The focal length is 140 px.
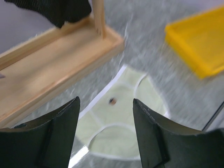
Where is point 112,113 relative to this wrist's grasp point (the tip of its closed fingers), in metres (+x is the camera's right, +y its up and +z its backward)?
(0.008, -0.069, -0.278)

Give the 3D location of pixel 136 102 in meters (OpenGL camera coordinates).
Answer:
(0.024, -0.017, -0.130)

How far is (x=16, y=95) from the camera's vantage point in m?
0.450

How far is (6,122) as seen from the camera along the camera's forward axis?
384mm

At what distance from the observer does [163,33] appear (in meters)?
0.587

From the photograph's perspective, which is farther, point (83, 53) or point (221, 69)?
point (83, 53)

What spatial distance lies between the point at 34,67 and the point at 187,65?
22.48 inches

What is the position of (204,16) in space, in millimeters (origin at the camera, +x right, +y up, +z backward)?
(389, 286, -568)

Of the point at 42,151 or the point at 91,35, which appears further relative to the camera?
the point at 91,35

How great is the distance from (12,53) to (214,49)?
2.535 ft

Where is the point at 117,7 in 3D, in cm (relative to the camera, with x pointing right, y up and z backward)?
(2.8, 38.5, -67.7)

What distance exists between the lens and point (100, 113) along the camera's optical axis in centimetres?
42.6

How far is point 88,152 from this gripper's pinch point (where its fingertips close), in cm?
28.7

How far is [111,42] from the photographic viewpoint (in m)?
0.552

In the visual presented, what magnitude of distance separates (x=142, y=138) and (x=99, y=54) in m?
0.396

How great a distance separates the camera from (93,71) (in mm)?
498

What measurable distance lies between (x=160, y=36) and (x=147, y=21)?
10.5cm

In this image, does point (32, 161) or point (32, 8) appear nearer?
point (32, 161)

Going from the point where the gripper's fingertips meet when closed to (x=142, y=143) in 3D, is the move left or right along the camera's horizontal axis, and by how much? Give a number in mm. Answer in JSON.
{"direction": "right", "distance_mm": 30}

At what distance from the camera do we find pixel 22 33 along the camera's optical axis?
564mm

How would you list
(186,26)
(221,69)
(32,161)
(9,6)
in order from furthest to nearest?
(186,26) → (9,6) → (221,69) → (32,161)

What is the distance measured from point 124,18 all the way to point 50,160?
2.182 ft

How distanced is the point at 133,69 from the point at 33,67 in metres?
0.372

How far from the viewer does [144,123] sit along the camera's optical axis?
9.7 centimetres

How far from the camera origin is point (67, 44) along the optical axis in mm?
555

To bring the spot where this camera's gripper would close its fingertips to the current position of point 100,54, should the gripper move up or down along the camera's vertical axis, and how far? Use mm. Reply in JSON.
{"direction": "up", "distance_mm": 123}

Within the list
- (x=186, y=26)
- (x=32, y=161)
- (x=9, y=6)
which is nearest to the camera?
(x=32, y=161)
